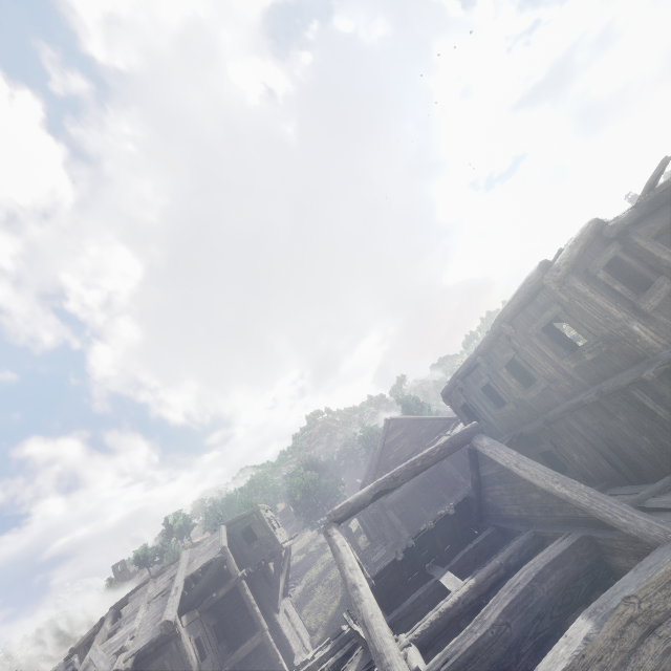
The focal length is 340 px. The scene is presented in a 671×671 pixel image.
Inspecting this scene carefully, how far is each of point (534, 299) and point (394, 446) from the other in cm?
1735

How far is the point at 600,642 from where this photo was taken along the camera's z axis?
4.26 meters

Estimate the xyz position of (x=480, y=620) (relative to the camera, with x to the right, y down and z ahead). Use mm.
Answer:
(2779, 5449, 6422)

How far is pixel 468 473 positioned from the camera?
22406 millimetres

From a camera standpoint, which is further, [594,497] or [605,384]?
[605,384]

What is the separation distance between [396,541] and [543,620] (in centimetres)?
1544

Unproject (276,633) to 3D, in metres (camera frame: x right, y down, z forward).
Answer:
(-3.28, 16.52, 18.58)

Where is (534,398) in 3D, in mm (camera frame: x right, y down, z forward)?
(6172, 1970, 10422)

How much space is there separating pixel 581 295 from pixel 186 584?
29014mm

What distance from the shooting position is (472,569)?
9953 millimetres

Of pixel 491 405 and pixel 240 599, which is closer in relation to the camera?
pixel 491 405

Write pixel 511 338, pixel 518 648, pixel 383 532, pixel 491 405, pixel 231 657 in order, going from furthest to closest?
pixel 383 532, pixel 231 657, pixel 491 405, pixel 511 338, pixel 518 648

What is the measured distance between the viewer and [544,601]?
6227mm

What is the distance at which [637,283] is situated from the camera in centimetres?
782

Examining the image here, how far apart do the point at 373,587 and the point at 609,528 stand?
6.94 meters

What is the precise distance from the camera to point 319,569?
35.2 m

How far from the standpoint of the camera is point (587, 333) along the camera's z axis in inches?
303

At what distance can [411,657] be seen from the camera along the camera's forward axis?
22.6ft

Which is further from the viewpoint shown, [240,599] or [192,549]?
[192,549]

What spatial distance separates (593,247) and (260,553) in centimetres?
2266

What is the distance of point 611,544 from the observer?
6.09 metres

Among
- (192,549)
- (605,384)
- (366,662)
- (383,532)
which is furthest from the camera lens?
(383,532)

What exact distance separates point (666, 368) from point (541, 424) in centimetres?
402
